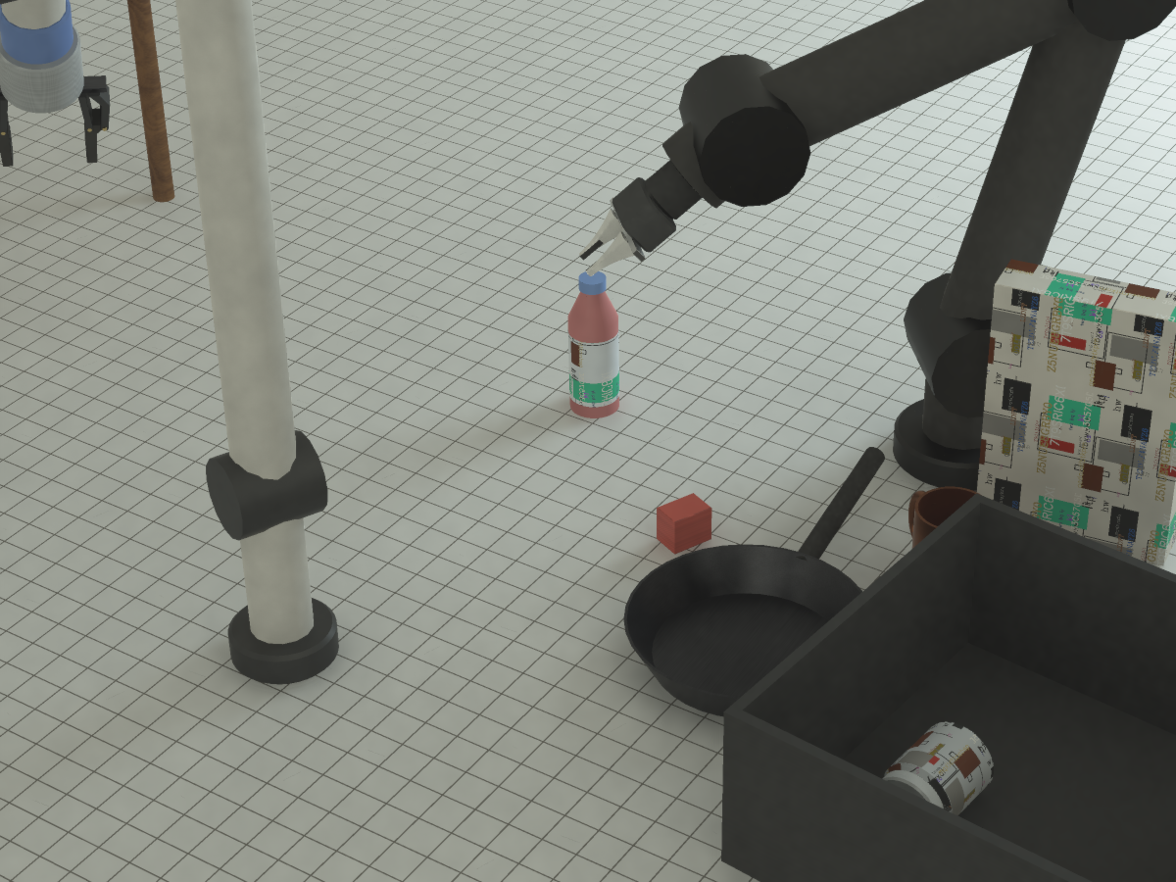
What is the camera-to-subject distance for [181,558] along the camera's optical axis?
2.542 metres

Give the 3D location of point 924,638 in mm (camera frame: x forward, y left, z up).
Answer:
(2312, -315, -185)

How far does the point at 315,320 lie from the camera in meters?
2.930

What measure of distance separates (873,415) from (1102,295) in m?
0.409

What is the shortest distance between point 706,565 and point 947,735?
372mm

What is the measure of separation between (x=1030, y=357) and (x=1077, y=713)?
0.363 meters

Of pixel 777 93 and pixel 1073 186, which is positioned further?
pixel 1073 186

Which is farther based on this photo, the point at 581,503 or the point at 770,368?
the point at 770,368

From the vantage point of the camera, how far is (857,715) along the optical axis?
2252 millimetres

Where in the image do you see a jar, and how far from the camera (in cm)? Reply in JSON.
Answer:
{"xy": [944, 767], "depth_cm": 214.8}

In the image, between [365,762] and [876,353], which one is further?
[876,353]

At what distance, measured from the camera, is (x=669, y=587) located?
8.016 ft

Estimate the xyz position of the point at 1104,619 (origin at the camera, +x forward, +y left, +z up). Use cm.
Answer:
(227.3, -47.6, -16.5)

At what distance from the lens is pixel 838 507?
98.29 inches

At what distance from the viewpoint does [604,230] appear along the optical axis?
247.8 centimetres

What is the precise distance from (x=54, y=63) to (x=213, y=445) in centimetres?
48.6

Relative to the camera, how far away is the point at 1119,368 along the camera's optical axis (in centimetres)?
240.3

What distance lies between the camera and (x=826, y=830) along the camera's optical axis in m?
2.047

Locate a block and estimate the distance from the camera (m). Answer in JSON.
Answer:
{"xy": [684, 523], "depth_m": 2.517}
